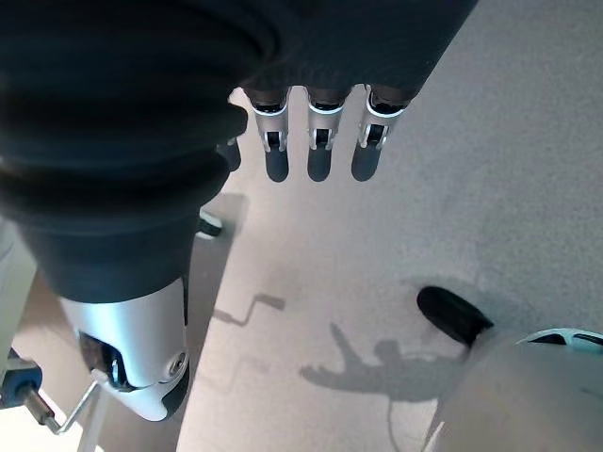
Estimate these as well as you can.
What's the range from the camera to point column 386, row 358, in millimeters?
586 millimeters
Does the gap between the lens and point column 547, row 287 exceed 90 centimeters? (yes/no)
No
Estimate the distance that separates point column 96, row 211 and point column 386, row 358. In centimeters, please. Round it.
62 centimeters
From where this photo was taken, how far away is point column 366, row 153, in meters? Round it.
0.17 meters
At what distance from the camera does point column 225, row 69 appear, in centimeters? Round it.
7 centimeters
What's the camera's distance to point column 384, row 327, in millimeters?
597 millimeters
